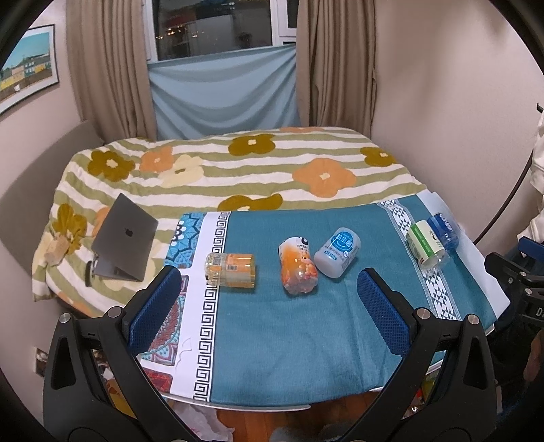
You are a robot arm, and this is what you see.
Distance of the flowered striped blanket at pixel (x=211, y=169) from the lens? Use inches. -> 38.3 in
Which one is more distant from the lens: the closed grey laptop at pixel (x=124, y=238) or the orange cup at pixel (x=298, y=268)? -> the closed grey laptop
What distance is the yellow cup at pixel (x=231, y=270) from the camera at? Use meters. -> 0.317 m
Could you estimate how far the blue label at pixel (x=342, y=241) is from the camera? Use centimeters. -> 33.6 cm
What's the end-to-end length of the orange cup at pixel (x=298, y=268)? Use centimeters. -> 9.7 cm
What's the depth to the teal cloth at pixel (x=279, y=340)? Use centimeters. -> 27.6 cm
